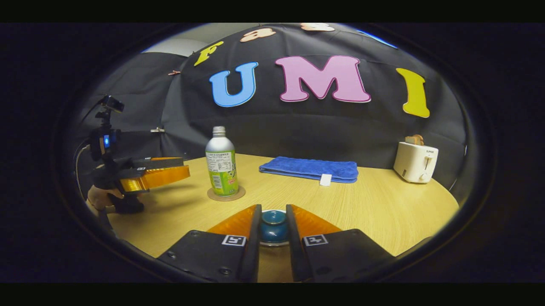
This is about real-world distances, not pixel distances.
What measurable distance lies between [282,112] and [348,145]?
30.1 centimetres

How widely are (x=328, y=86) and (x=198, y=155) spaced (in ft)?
2.888

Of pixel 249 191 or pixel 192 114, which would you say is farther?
pixel 192 114

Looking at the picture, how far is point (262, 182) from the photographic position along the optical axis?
356 millimetres

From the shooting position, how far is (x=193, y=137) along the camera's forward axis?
2.341 feet

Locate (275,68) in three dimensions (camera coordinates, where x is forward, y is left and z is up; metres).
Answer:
(0.382, -0.012, 0.450)

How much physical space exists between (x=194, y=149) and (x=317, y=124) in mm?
764

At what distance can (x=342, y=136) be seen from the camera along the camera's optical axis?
0.424 m

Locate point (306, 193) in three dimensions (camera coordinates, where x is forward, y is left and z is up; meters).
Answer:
(0.288, -0.078, -0.081)

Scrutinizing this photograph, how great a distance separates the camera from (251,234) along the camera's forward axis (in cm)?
7.9

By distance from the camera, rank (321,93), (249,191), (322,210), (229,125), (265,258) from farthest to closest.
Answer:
(229,125), (321,93), (249,191), (322,210), (265,258)

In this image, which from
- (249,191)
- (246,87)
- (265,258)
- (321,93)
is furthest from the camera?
(246,87)

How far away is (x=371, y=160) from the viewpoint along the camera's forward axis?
0.398m

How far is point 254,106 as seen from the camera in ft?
1.709

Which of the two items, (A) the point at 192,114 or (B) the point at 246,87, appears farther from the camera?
(A) the point at 192,114

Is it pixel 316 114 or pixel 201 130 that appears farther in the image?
pixel 201 130

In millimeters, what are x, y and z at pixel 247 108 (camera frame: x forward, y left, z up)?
(541, 117, 289)

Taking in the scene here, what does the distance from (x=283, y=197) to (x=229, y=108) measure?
0.566 meters

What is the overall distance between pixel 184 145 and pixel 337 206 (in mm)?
880

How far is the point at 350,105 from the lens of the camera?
0.349m

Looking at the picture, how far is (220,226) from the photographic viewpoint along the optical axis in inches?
3.43

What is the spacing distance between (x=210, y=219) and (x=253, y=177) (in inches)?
8.72

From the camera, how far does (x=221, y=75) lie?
47.5cm
